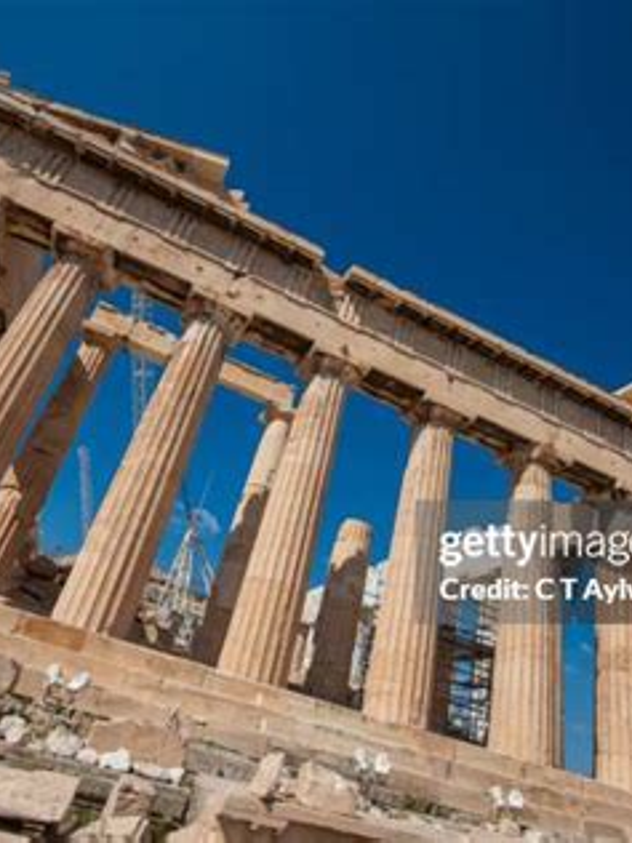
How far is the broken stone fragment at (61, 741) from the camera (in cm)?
605.9
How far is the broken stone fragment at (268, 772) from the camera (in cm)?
492.6
